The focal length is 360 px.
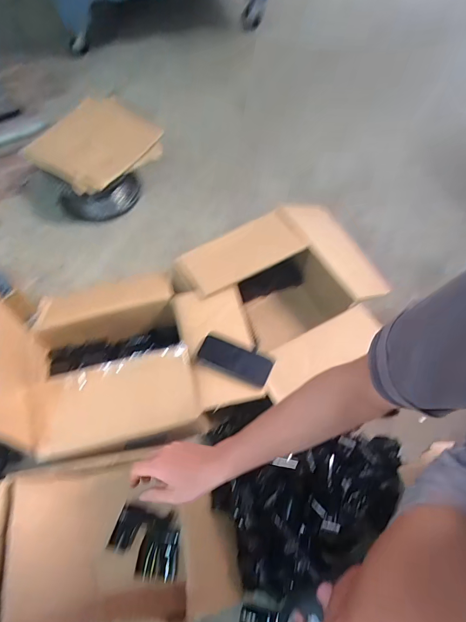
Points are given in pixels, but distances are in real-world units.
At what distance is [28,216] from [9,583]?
3.082 feet

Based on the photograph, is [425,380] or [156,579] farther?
[156,579]

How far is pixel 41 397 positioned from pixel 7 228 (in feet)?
2.326

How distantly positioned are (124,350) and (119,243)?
13.27 inches

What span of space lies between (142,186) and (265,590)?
105.9 centimetres

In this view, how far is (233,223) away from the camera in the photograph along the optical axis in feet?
3.432

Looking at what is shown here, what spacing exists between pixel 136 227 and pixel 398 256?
2.345 ft

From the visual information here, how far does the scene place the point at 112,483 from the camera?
0.657 metres

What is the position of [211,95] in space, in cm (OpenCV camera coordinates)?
(-7.0, -66.9, 137.2)

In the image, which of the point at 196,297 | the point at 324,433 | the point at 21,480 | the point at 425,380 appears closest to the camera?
the point at 425,380

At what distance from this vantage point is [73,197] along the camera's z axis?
1.087m

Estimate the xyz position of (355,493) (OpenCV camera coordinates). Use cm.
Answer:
(23.1, 34.9, 62.3)

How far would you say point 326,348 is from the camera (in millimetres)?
692

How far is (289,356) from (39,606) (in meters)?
0.590

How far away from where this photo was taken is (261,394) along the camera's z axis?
658 millimetres

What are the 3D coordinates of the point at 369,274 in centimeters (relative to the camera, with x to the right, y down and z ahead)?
(30.6, -6.2, 85.0)

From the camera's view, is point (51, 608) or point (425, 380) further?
point (51, 608)

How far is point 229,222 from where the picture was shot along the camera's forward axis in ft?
3.421

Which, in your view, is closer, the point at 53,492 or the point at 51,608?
the point at 51,608

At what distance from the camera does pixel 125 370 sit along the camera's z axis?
683mm

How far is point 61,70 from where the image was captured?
1.399 meters

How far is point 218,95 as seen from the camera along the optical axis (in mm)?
1393

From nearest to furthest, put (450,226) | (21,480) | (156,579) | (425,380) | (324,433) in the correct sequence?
(425,380)
(324,433)
(156,579)
(21,480)
(450,226)
